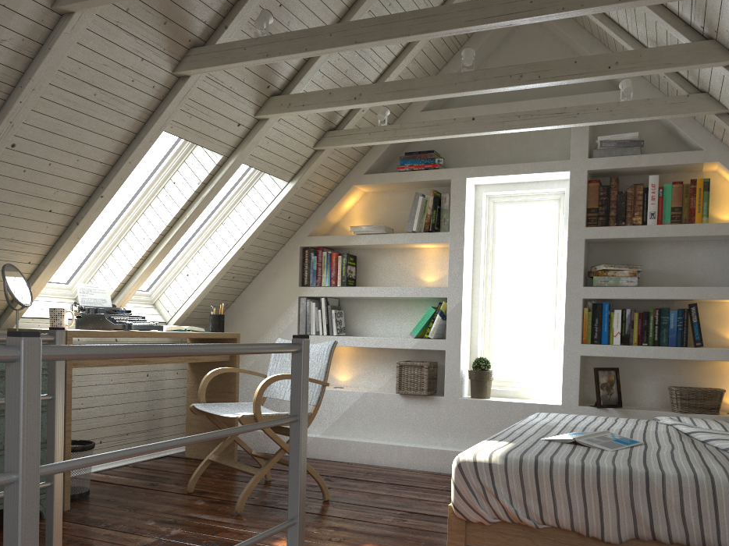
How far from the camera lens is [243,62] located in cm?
280

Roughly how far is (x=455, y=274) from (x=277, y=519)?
74.1 inches

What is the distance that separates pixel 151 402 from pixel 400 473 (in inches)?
63.9

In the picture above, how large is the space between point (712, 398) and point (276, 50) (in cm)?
275

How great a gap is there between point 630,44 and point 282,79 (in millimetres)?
1668

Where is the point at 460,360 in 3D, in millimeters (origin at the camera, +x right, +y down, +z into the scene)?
(577, 529, 4102)

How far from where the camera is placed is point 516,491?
2.06 metres

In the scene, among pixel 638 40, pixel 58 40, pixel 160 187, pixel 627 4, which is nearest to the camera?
pixel 627 4

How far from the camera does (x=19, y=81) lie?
2.50 meters

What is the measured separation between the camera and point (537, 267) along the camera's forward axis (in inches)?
170

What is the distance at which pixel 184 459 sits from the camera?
4.25 metres

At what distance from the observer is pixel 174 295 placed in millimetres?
4412

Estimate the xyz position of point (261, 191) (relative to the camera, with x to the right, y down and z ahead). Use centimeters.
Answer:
(-62, -48, 420)

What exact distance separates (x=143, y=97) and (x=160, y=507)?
180 cm

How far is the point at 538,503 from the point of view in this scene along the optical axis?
2035mm

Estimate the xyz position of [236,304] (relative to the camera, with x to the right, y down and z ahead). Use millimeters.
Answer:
(-894, 222, 4795)

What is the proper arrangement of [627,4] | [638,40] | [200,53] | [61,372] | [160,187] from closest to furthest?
[61,372] → [627,4] → [200,53] → [638,40] → [160,187]

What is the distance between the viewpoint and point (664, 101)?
3.27 metres

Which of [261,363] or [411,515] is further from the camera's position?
[261,363]

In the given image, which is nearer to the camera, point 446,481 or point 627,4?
point 627,4

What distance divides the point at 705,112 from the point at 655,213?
69cm

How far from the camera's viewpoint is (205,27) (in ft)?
9.46
